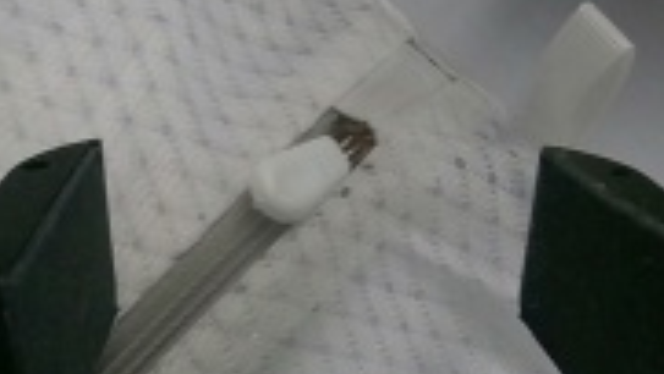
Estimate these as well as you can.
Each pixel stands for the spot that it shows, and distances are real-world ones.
Distance between the spot at pixel x=387, y=144 and the spot at pixel x=221, y=130 please -> roughly 3 centimeters
I need to know if the spot at pixel x=460, y=34 is closer than 38 centimeters to the camera. -> yes
Less than 20 centimeters from the camera: is that where the spot at pixel x=221, y=130 is? -> yes
Guess how far the spot at pixel x=368, y=5 is from the lens. -> roughly 17 centimeters
How far are the spot at pixel x=460, y=34 and the spot at pixel x=625, y=9 from each other? -> roughly 6 centimeters
What's the camera's distance to the spot at pixel x=387, y=144? -> roughly 15 centimeters
Which sits closer to the camera, the spot at pixel x=486, y=115 or the spot at pixel x=625, y=9, in this frame? -> the spot at pixel x=486, y=115
